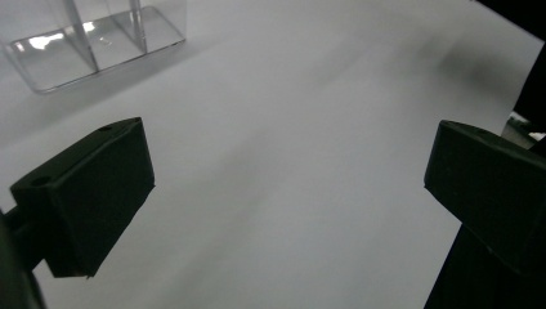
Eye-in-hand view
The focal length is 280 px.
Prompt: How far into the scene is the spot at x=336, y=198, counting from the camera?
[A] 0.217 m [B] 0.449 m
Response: [A] 0.217 m

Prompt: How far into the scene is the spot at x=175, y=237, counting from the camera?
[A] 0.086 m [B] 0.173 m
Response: [B] 0.173 m

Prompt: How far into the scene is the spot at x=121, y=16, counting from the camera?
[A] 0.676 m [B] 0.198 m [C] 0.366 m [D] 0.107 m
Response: [B] 0.198 m

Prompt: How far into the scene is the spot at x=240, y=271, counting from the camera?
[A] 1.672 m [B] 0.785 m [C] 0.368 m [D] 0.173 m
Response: [D] 0.173 m

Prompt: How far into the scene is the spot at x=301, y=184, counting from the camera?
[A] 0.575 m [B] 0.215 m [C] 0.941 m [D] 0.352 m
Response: [B] 0.215 m

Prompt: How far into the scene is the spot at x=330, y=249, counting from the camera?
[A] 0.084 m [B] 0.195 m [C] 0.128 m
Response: [B] 0.195 m

